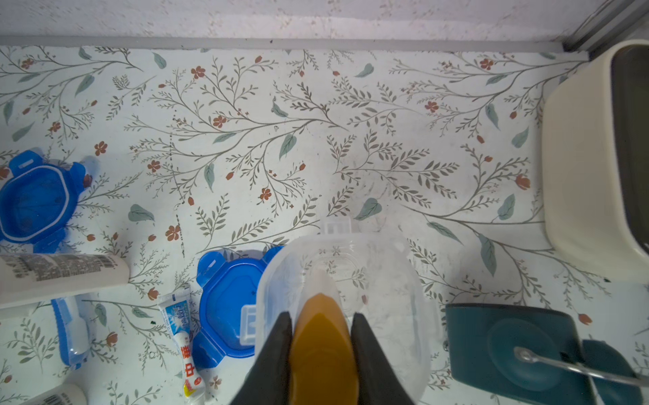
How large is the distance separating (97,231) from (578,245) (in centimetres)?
48.8

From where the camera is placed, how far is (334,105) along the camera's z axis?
28.2 centimetres

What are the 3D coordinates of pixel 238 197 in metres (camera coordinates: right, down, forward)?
(-0.096, -0.001, 0.260)

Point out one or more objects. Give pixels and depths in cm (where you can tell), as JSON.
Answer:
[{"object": "toothpaste tube", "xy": [181, 325], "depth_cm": 21.5}, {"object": "blue lid", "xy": [227, 309], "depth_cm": 23.0}, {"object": "teal clock", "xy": [509, 344], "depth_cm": 14.3}, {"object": "clear jar", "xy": [416, 280]}]

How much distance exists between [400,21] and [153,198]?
1.252 ft

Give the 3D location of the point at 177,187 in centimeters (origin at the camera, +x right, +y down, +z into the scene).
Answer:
(-16.9, -1.2, 26.5)

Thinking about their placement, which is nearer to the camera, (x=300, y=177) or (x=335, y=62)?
(x=300, y=177)

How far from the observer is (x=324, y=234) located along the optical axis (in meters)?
0.246

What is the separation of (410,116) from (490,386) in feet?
0.804

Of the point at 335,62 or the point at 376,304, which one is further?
the point at 335,62

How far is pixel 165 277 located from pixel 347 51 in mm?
334

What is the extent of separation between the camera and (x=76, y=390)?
21.7 cm

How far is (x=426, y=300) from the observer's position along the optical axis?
229 millimetres

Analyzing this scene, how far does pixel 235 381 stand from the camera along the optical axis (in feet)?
0.724

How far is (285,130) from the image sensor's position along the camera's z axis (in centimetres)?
27.7

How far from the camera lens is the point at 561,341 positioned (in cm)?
14.6

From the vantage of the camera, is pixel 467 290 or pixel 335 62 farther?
pixel 335 62

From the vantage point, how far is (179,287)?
241mm
